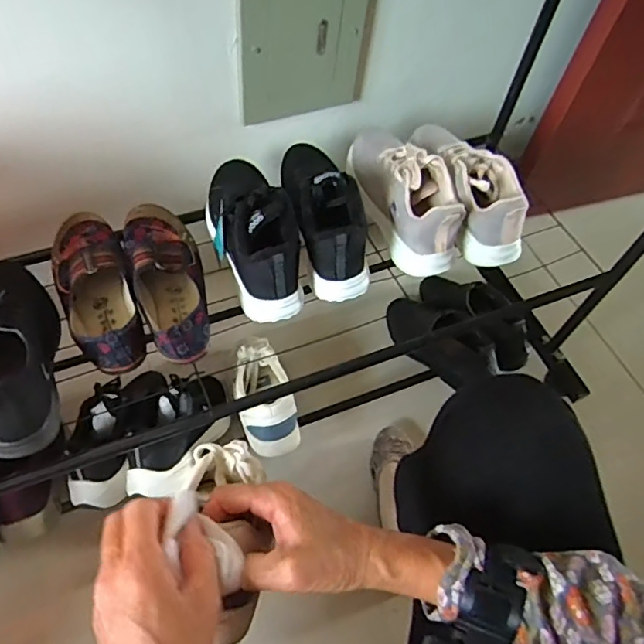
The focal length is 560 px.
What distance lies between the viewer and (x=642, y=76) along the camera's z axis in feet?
3.335

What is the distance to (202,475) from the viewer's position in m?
0.450

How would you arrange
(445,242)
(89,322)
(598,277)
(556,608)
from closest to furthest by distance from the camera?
(556,608)
(89,322)
(445,242)
(598,277)

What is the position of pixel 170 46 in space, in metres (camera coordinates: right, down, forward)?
(-0.189, -0.340, 0.697)

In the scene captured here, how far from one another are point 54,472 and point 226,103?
21.28 inches

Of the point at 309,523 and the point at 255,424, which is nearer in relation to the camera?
the point at 309,523

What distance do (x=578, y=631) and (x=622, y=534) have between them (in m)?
1.085

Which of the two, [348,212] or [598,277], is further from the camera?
[598,277]

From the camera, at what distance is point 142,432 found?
696mm

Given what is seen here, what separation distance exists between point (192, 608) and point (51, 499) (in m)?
0.521

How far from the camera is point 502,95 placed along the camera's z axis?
34.25 inches

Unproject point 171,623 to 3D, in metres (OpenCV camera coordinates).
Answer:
(-0.083, 0.165, 0.295)

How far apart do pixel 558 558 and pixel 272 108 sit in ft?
2.221

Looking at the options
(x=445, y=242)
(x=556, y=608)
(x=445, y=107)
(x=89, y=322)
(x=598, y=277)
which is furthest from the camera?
(x=445, y=107)

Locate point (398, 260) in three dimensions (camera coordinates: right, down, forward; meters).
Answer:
(0.102, -0.081, 0.757)

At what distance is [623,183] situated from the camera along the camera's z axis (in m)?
1.204

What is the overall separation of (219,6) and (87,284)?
371 mm

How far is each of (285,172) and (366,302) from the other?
0.364m

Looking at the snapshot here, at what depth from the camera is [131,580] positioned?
0.297 m

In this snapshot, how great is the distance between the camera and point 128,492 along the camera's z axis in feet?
2.356

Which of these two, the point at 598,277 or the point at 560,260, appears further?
the point at 560,260

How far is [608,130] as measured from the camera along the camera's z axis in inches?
45.70

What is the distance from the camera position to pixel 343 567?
1.134 feet
